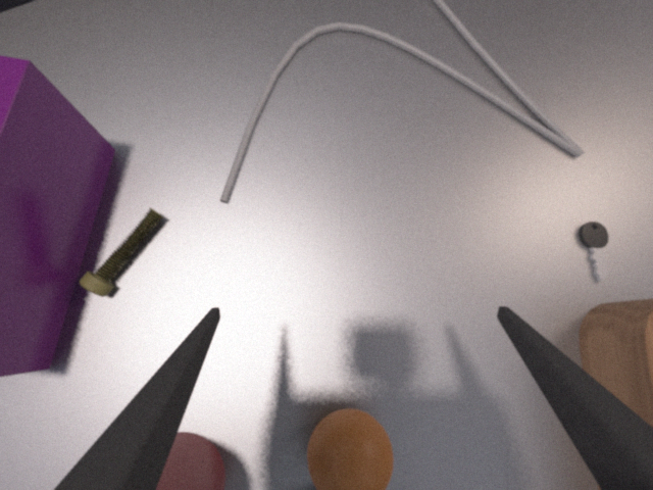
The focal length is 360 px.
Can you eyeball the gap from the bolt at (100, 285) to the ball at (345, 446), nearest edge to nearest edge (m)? 0.13 m
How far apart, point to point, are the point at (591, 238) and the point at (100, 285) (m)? 0.30 m
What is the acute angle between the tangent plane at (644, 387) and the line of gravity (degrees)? 0 degrees
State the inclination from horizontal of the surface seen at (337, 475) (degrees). 25 degrees
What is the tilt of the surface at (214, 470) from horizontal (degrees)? 90 degrees
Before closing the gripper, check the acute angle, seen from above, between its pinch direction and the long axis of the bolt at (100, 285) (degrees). 57 degrees
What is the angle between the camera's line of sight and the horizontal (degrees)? 76 degrees
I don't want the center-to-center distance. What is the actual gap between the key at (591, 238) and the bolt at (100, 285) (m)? 0.27 m
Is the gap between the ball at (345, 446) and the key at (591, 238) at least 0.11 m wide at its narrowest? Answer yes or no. Yes
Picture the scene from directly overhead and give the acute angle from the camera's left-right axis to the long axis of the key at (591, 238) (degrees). 82 degrees
